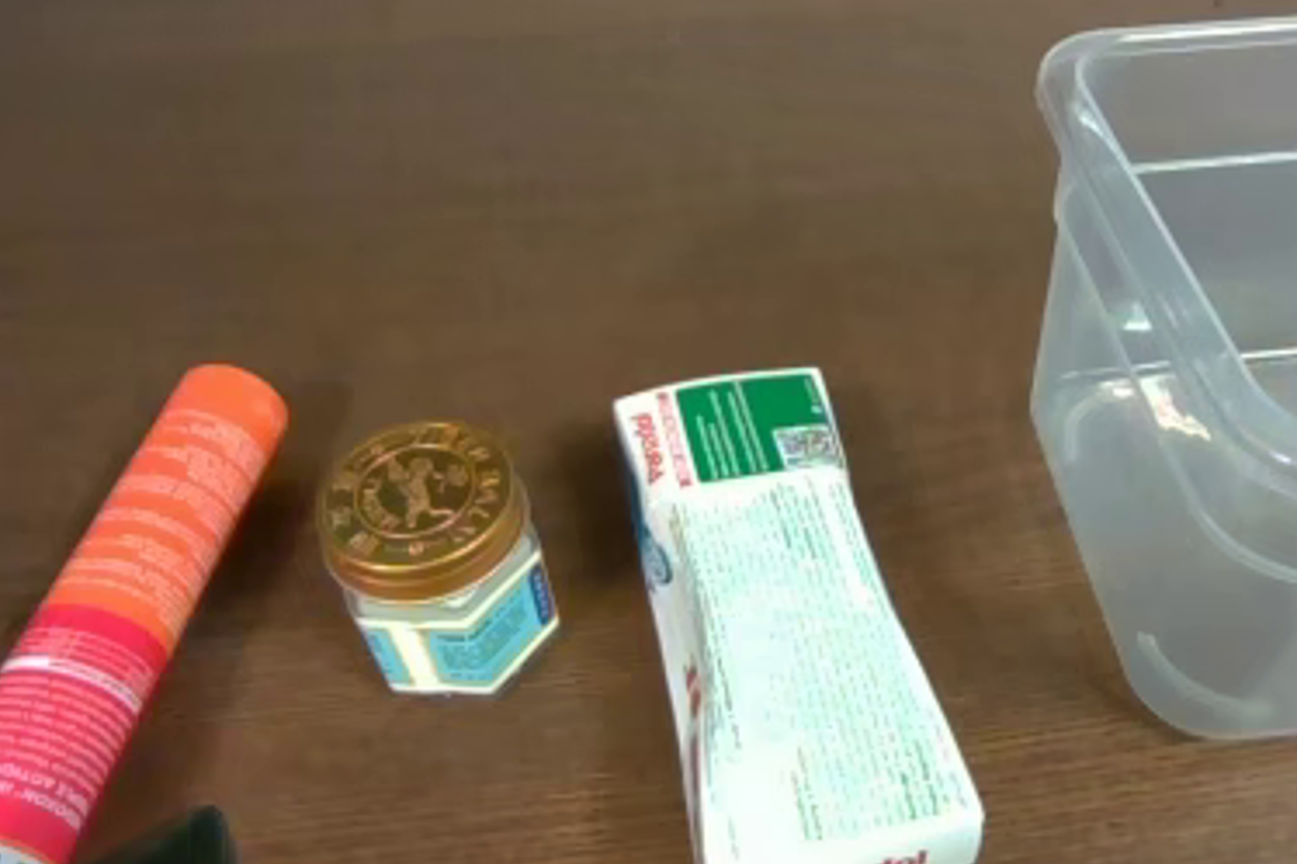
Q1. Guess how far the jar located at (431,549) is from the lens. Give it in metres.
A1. 0.216

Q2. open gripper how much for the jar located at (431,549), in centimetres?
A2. 3.7

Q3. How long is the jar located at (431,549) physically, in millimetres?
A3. 58

